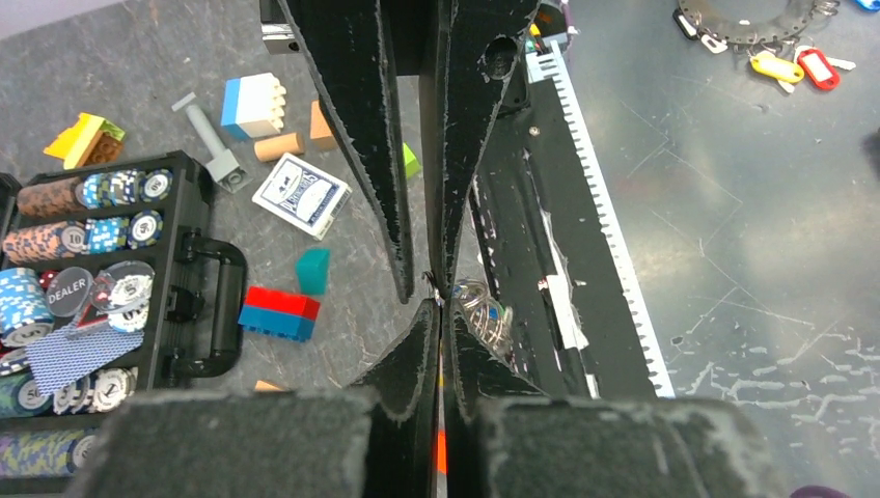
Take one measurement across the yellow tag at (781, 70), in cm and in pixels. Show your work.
Physical size ≈ 5.0 cm
Endpoints: (753, 57), (801, 79)
Size in pixels = √((801 - 753)² + (79 - 57)²) = 53 px
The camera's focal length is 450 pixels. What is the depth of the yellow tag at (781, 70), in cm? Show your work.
Distance = focal length × physical size / size in pixels = 450 × 5.0 / 53 = 42.5 cm
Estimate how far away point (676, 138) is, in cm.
44.7
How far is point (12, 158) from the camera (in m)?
0.587
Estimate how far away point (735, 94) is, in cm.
45.0
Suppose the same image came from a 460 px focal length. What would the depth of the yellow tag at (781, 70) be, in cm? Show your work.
Distance = focal length × physical size / size in pixels = 460 × 5.0 / 53 = 43.4 cm
